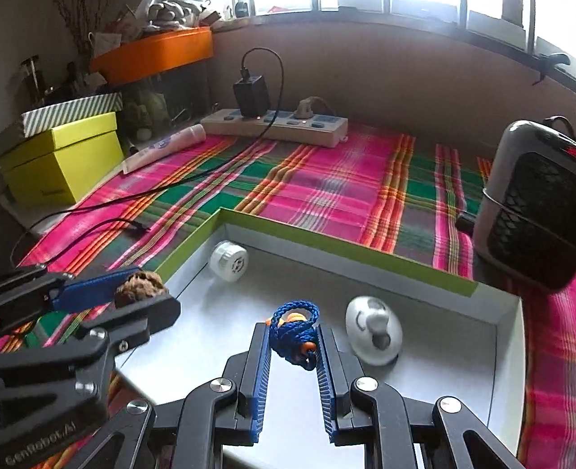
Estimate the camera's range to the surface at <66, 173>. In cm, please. 31.3 cm
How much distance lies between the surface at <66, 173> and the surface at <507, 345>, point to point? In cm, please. 54.3 cm
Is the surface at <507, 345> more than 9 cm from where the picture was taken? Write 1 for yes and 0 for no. 1
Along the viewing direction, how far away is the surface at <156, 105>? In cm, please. 46.4 cm
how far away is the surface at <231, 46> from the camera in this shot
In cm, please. 50.2 cm
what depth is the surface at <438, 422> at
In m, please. 0.056 m
